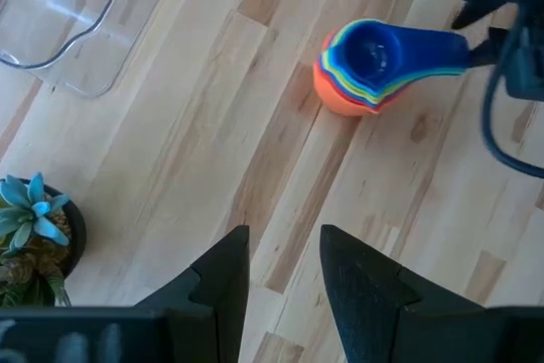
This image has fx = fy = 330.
Quick one: depth of the nested measuring cups at (369, 62)?
(A) 21.2 inches
(B) 10.8 inches
-> (B)
Check whether the potted plant at (4, 237) sits less than 15 inches away from the jaw tips.
(A) Yes
(B) No
-> (A)
Determine the lateral and vertical displacement of the end effector required to align it with the nested measuring cups at (369, 62) in the gripper's own frame.
(A) left 3.2 inches, then up 2.3 inches
(B) left 3.2 inches, then down 2.3 inches
(C) right 3.2 inches, then down 2.3 inches
(D) right 3.2 inches, then up 2.3 inches
-> (D)
